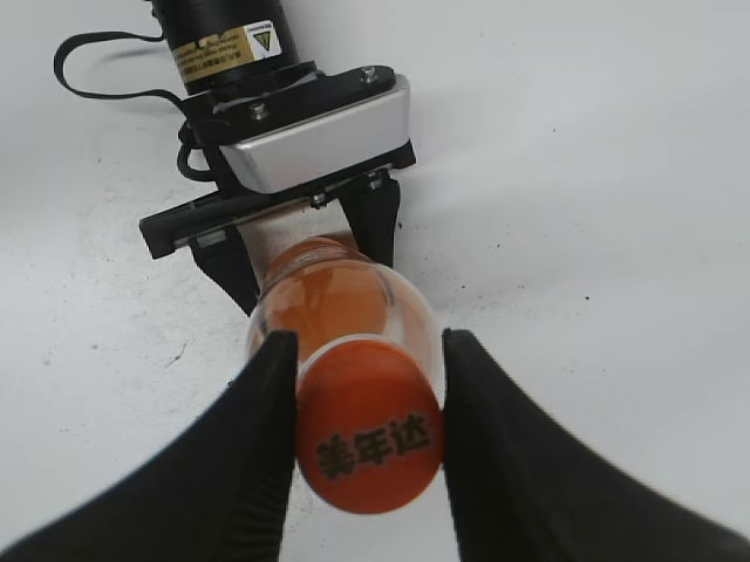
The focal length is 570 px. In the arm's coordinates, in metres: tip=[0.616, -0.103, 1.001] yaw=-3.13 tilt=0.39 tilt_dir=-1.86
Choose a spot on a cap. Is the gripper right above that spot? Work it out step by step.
Cap: pixel (369, 427)
Spot straight below the gripper: (372, 379)
Error right in the image ≈ -0.002 m
Error up in the image ≈ -0.005 m
Image right, in the arm's axes = (cos(yaw), sin(yaw)) = (cos(-3.13), sin(-3.13)) = (-1.000, -0.012)
Image up, in the arm's axes = (-sin(yaw), cos(yaw)) = (0.012, -1.000)
Move = error right × image right + error up × image up = -0.002 × (-1.000, -0.012) + (-0.005) × (0.012, -1.000) = (0.002, 0.005) m
Goal = tip + move = (0.616, -0.103) + (0.002, 0.005) = (0.618, -0.098) m
Distance to move = √(0.002² + 0.005²) = 0.005 m
Lined up (within 0.02 m)? 0.005 < 0.02, so yes
